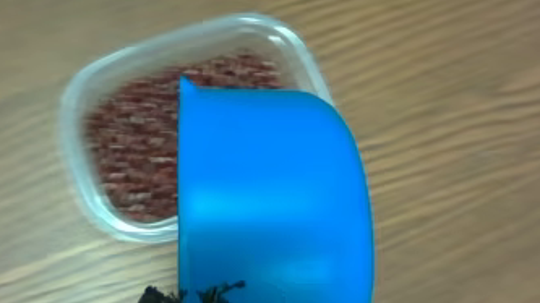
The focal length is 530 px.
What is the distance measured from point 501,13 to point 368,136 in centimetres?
16.5

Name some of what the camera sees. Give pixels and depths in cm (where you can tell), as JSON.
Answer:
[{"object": "bright-blue scoop", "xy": [268, 229], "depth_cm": 11.5}, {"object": "clear tub", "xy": [75, 122]}]

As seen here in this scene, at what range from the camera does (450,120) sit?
1.399 feet

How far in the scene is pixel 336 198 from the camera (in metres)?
0.122

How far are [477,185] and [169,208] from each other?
0.237 metres

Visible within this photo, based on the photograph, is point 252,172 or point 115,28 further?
point 115,28

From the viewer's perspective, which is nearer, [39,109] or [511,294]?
[39,109]

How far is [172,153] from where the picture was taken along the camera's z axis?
1.056 feet

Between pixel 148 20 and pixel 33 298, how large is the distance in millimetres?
216

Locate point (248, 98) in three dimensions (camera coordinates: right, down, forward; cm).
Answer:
(-0.6, -1.5, 14.4)

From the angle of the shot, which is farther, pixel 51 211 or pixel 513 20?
pixel 513 20

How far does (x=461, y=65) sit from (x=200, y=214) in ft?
1.228

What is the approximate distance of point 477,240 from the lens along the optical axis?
409 mm

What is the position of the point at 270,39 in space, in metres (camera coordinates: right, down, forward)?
(-0.001, -0.072, 0.337)

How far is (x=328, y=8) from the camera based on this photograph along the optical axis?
16.78 inches

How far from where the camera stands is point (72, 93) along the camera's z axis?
0.968ft

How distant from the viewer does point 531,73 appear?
45.2 centimetres

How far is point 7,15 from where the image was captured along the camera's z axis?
36.8cm
